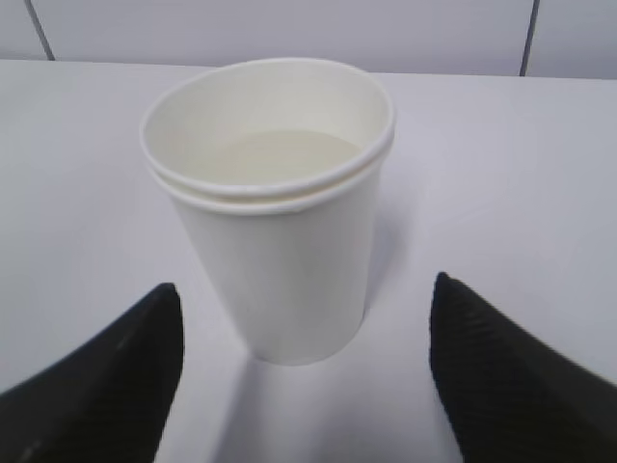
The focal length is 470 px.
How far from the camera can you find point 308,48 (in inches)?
14.89

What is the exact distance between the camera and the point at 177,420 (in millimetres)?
166

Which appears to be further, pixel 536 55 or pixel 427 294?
pixel 536 55

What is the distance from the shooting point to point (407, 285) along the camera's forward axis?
20.2 cm

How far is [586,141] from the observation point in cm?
26.6

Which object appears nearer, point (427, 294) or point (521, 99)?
point (427, 294)

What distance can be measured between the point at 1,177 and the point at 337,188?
0.26 meters

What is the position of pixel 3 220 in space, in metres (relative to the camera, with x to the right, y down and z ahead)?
(-0.168, 0.004, 0.262)

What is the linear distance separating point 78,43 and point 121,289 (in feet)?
1.03

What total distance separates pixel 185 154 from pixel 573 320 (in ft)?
0.51

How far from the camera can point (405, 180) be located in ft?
0.84

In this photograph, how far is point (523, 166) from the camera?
25.6 cm

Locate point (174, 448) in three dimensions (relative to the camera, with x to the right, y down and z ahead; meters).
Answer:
(-0.045, 0.078, 0.159)

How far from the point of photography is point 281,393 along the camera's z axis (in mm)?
170

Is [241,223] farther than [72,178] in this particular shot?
No

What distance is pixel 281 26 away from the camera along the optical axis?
37.2 centimetres

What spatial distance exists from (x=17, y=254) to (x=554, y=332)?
0.25m
